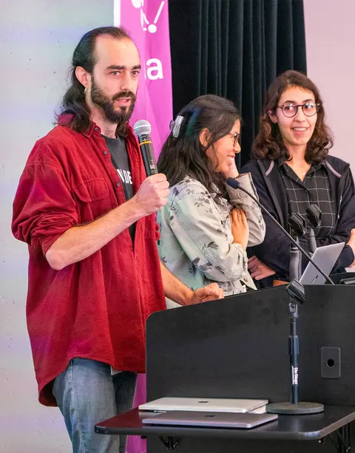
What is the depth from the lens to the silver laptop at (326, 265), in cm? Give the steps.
Opposite edges: (299, 282), (344, 243)
Actual span across the view ≈ 19.3 cm
Span in pixels = sqrt((344 - 299)^2 + (282 - 243)^2) = 60 px
Focal length ≈ 1430 px
Distance = focal length * actual span / span in pixels = 1430 * 19.3 / 60 = 460.0 cm
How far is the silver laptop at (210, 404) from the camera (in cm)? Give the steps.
Opposite edges: (142, 404), (265, 406)
Actual span across the view ≈ 32.5 cm
Span in pixels = sqrt((265 - 142)^2 + (406 - 404)^2) = 123 px
Distance = focal length * actual span / span in pixels = 1430 * 32.5 / 123 = 377.8 cm
